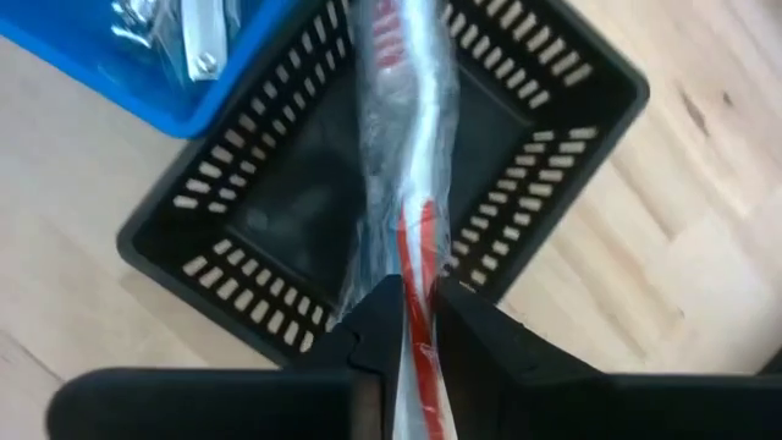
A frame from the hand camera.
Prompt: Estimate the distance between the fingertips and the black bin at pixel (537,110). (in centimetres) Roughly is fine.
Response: Around 11 centimeters to the black bin at pixel (537,110).

